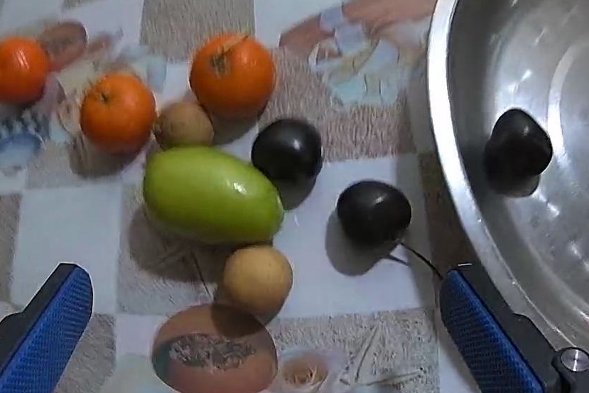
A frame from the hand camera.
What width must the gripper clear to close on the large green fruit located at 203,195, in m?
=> 0.035
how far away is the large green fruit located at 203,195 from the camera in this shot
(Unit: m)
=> 0.153
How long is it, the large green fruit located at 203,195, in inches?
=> 2.0
